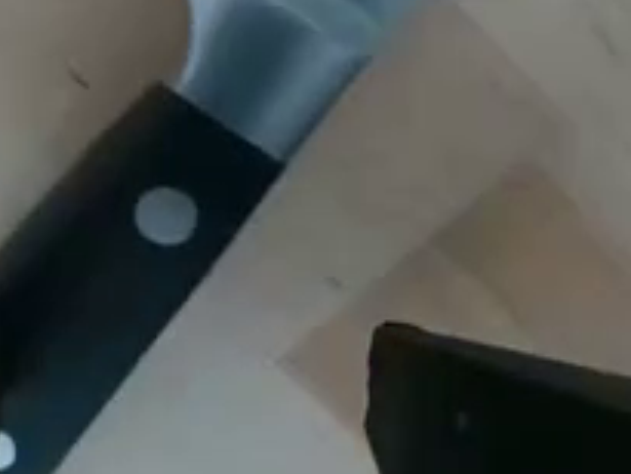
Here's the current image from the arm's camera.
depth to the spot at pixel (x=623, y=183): 0.116 m
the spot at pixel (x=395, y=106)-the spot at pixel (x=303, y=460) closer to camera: the spot at pixel (x=395, y=106)
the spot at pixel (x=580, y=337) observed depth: 0.125 m
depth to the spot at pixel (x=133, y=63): 0.107 m
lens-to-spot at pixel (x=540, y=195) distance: 0.117 m
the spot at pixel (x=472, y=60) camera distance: 0.109 m
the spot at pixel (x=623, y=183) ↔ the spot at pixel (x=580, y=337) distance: 0.019 m
